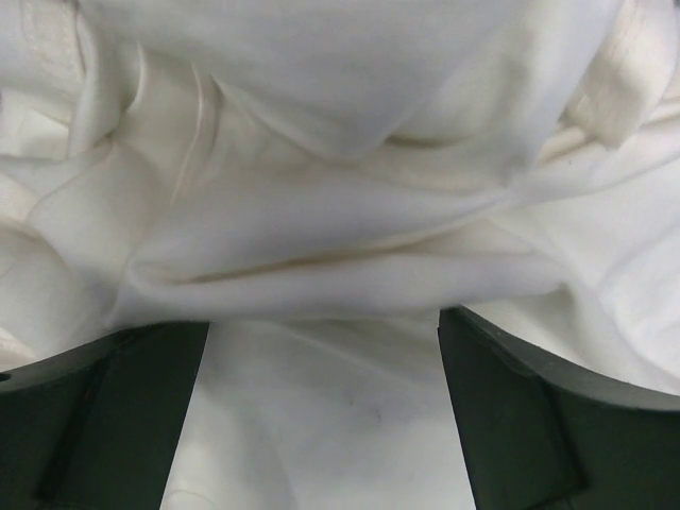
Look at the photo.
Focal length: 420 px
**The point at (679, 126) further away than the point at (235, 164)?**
yes

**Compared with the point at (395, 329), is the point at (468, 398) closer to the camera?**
yes

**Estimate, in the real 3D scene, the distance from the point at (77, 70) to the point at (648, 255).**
228 mm

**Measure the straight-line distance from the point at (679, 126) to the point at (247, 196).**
161 mm

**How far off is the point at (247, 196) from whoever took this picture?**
121 mm

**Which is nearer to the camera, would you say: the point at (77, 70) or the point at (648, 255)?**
the point at (77, 70)

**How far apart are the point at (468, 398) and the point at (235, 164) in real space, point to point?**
98 mm

